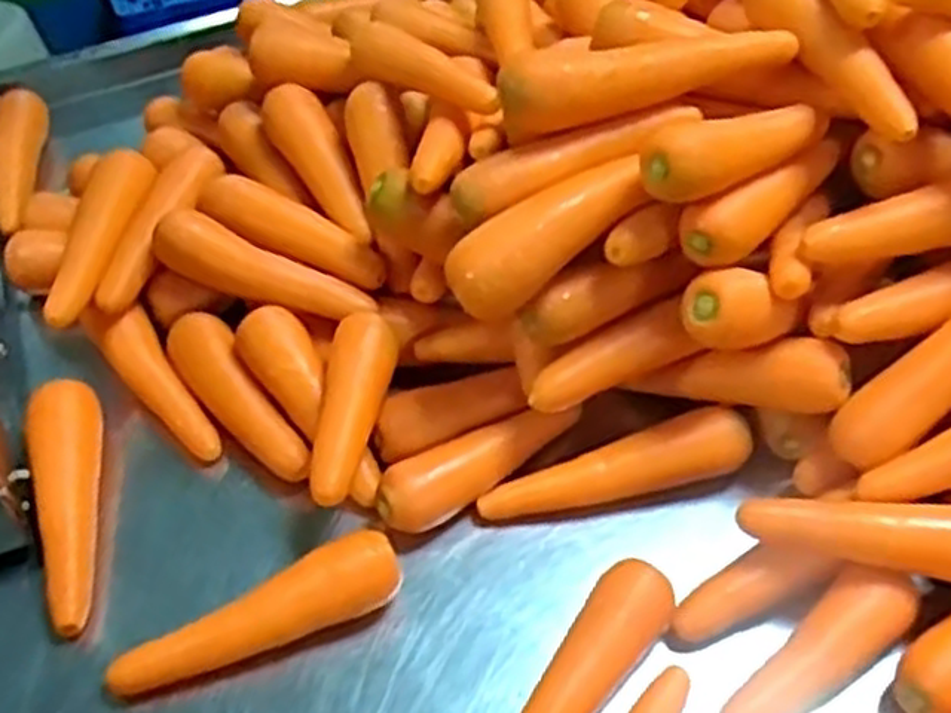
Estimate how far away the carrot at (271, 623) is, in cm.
57.1
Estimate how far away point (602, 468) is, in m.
0.617
